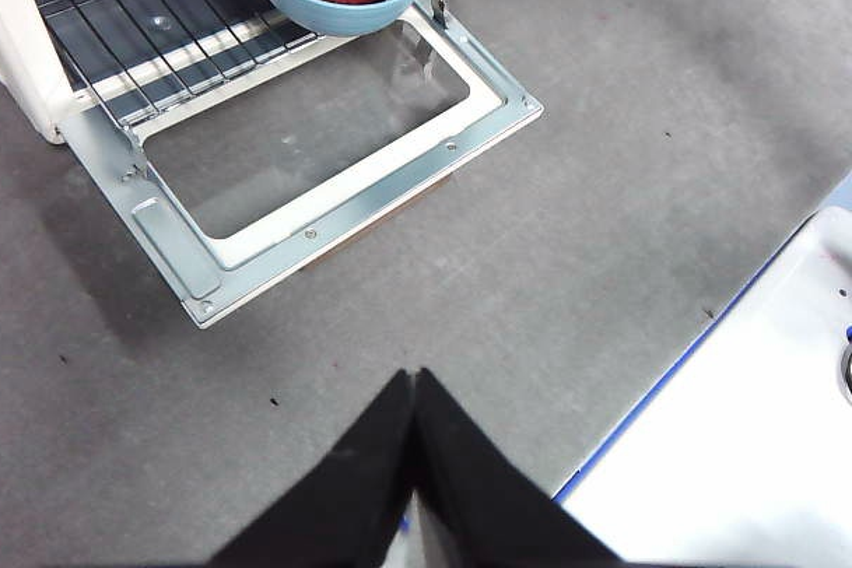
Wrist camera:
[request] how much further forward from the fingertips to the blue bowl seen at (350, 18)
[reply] Still 32.0 centimeters.
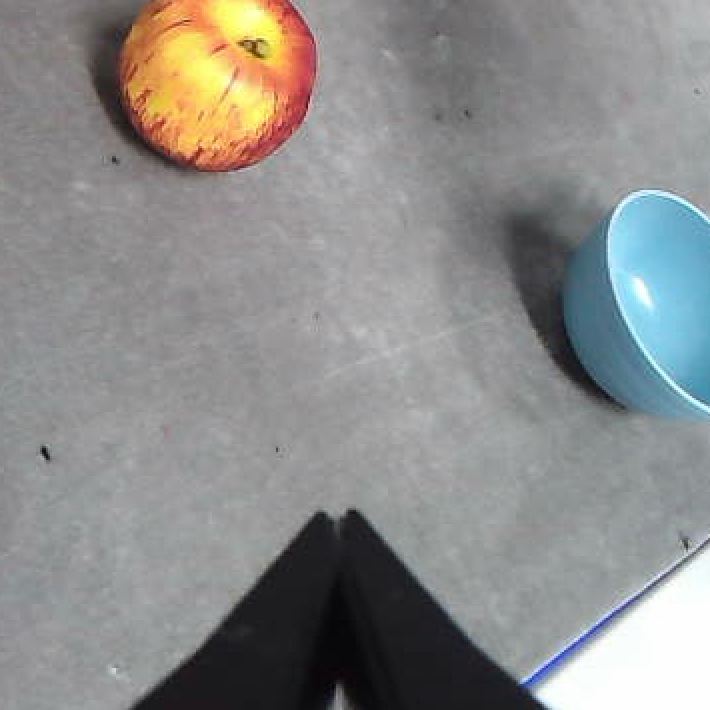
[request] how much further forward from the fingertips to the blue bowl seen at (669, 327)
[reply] Still 36.7 centimeters.
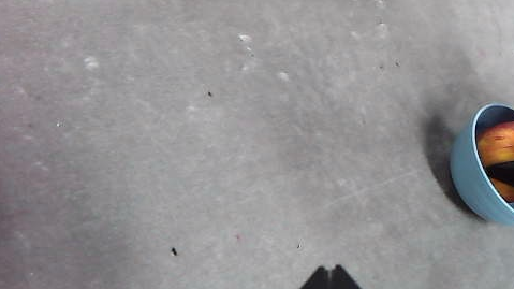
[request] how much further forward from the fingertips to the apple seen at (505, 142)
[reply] Still 30.8 centimeters.
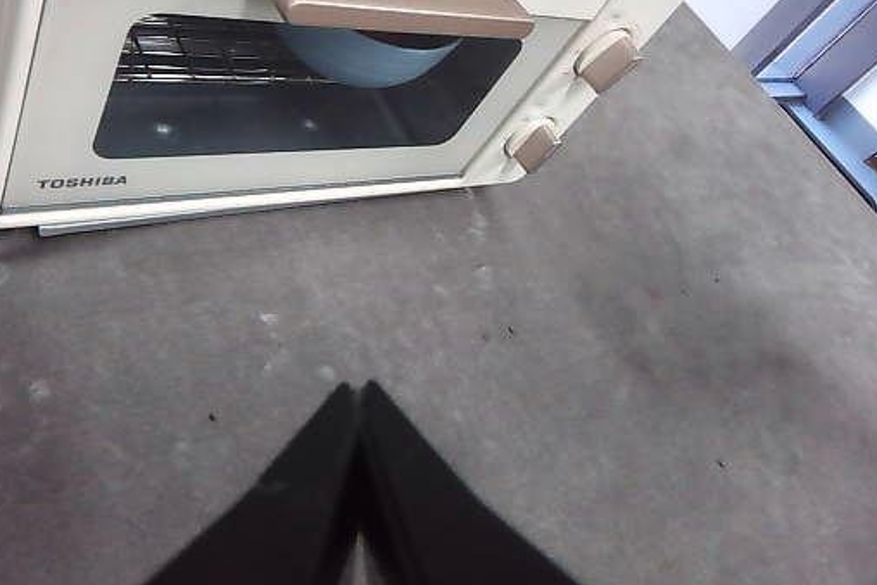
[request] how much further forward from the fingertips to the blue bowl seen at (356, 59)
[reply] Still 28.3 centimeters.
